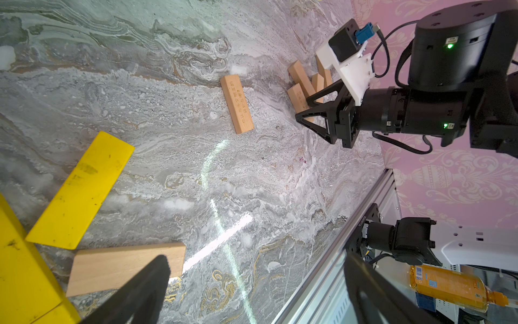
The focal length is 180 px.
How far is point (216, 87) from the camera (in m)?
0.249
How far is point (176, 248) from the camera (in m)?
0.192
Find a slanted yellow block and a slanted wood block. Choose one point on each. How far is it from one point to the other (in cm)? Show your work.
Slanted yellow block: pixel (62, 225), depth ≈ 14.2 cm
Slanted wood block: pixel (295, 69), depth ≈ 33.8 cm
Offset in the image plane ≈ 30.5 cm
Depth offset = 33.8 - 14.2 = 19.6 cm
Straight-line distance = sqrt(offset in the image plane^2 + depth offset^2) = sqrt(30.5^2 + 19.6^2) = 36.3 cm
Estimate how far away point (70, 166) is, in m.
0.157
